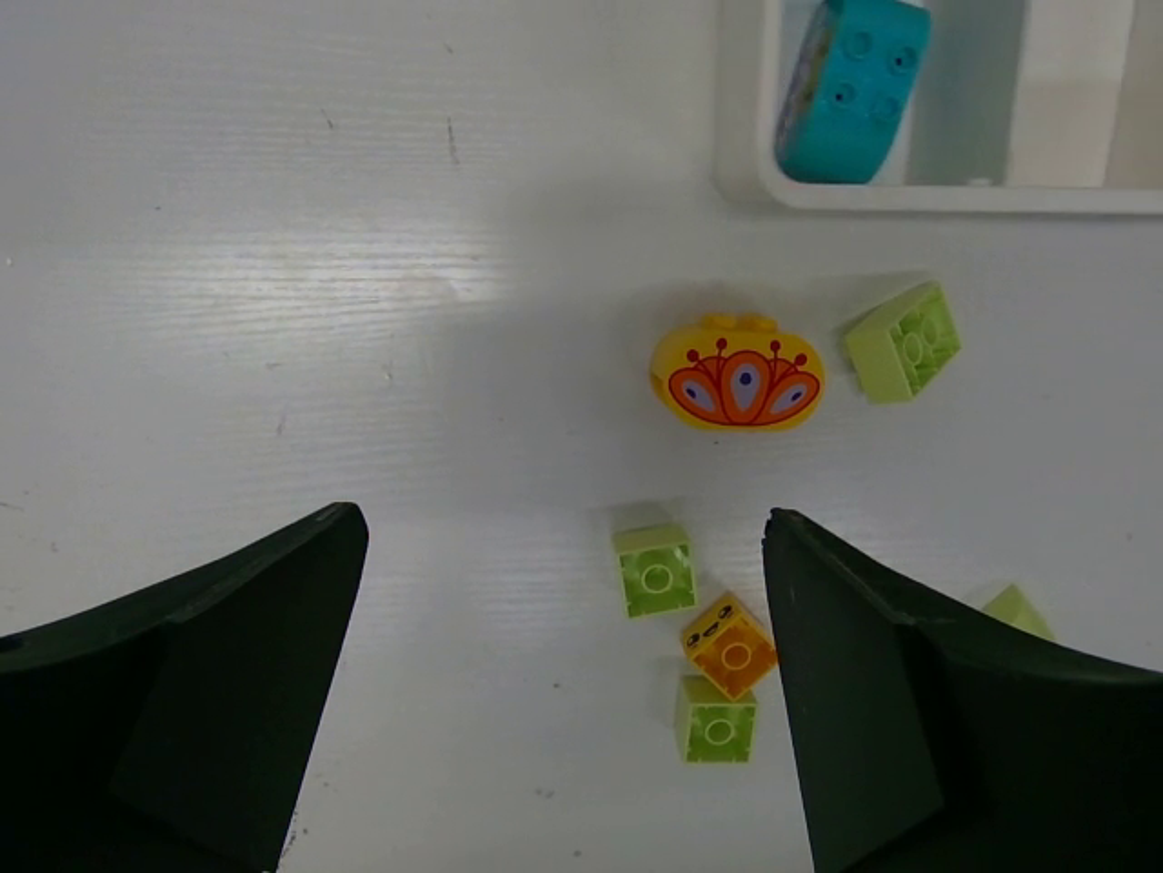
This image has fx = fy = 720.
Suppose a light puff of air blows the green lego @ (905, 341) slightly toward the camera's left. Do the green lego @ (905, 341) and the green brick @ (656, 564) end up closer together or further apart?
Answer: Closer together.
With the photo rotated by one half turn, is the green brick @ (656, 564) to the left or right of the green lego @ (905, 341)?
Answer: Right.
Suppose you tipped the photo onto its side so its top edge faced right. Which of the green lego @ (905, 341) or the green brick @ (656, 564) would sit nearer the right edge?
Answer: The green lego.
